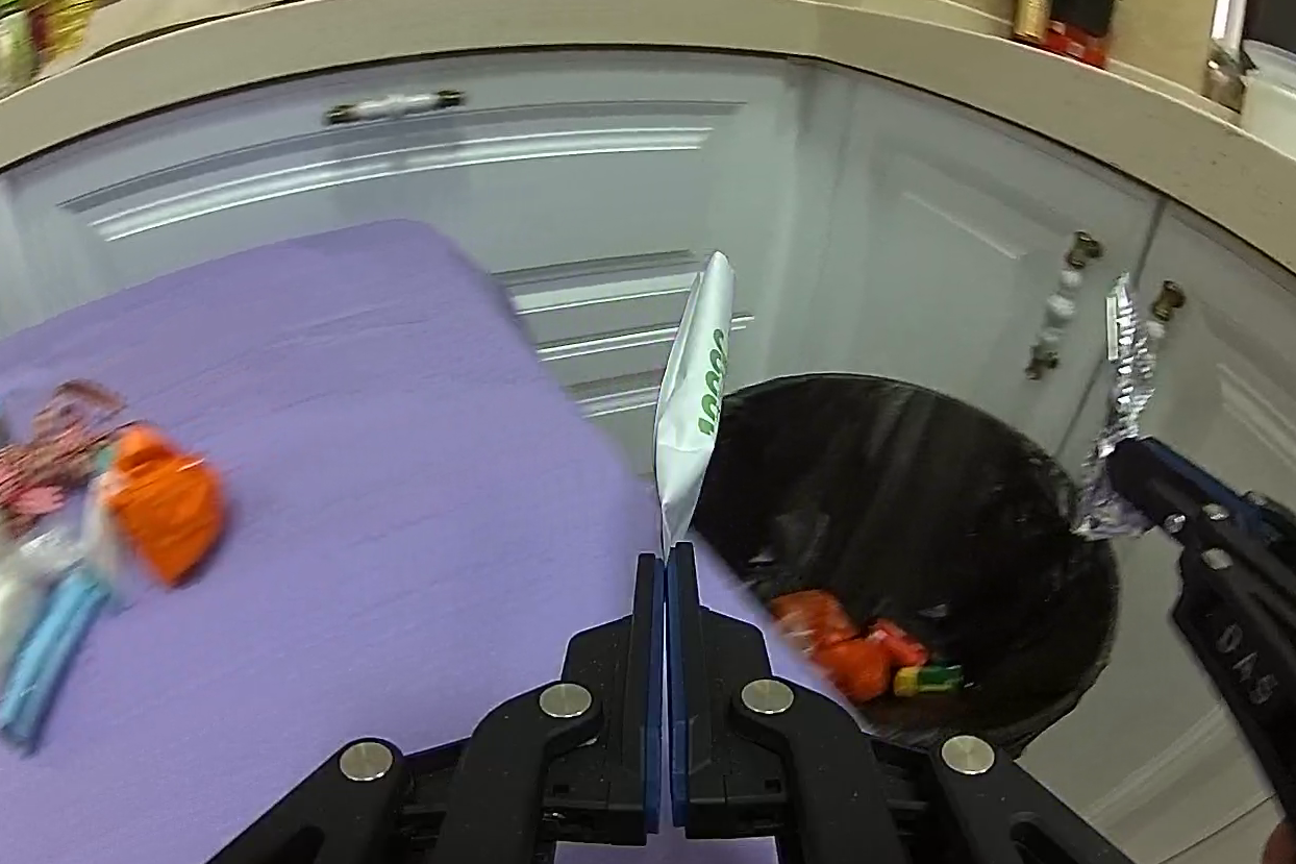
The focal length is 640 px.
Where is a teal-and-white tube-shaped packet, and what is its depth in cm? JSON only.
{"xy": [692, 388], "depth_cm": 14.3}
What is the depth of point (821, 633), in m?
0.402
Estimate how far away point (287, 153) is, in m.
0.444
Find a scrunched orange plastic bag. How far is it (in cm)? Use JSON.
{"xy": [165, 501], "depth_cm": 15.8}
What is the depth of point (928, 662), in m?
0.412
